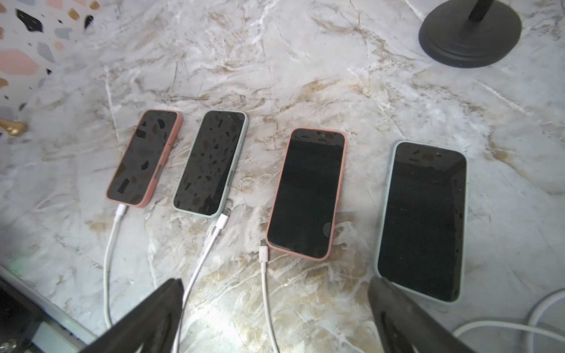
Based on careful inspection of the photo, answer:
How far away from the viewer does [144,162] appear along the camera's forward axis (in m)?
0.297

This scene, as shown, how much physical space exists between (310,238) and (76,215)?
353 millimetres

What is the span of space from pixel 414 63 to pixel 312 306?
1.070 feet

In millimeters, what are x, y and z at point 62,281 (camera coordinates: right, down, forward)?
(-293, 135, 268)

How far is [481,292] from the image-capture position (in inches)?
7.21

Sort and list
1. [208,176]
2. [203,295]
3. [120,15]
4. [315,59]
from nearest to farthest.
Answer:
[203,295], [208,176], [315,59], [120,15]

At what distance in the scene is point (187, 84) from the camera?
1.159 feet

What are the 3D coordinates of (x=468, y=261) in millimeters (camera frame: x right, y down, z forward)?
(186, 79, 193)

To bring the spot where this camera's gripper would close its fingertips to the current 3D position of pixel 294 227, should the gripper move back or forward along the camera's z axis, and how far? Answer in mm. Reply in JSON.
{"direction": "forward", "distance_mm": 129}

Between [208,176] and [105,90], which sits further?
[105,90]

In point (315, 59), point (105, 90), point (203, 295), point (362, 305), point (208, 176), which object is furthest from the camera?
point (105, 90)

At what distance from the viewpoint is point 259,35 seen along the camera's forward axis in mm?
362

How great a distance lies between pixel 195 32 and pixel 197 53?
5.9cm

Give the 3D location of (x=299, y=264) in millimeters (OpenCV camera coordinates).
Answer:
(23, 93, 220)

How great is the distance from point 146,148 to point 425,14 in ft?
1.555

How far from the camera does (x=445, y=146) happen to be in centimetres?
23.4

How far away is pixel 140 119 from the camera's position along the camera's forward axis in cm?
32.8

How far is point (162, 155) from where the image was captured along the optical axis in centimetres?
29.5

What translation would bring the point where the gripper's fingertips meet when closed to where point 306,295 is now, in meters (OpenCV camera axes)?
(0.029, 0.068, 0.113)

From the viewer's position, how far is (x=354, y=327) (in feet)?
0.629

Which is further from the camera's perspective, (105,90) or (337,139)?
(105,90)

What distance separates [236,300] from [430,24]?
0.426 meters

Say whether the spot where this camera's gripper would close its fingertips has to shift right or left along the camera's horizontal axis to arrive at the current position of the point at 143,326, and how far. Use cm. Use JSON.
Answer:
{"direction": "left", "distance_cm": 4.7}

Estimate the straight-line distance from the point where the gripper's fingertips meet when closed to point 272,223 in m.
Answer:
0.136

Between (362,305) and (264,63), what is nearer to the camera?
(362,305)

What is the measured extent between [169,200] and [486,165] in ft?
1.281

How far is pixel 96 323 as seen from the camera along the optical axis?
240 mm
